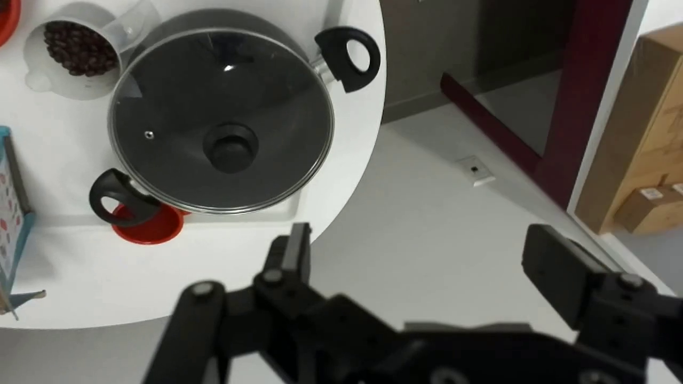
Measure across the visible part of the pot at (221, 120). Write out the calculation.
True size ≈ 23.7 cm
Edge pixels: (109, 108), (331, 140)
Apparent size = sqrt((331 - 109)^2 + (140 - 108)^2) = 224 px
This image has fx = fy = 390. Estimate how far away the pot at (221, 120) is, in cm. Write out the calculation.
Depth = focal length * true size / apparent size = 390 * 23.7 / 224 = 41.3 cm
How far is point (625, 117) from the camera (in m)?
0.739
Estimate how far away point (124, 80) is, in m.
0.371
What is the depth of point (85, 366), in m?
0.814
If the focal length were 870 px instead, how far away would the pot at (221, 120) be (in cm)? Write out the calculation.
Depth = focal length * true size / apparent size = 870 * 23.7 / 224 = 92.0 cm
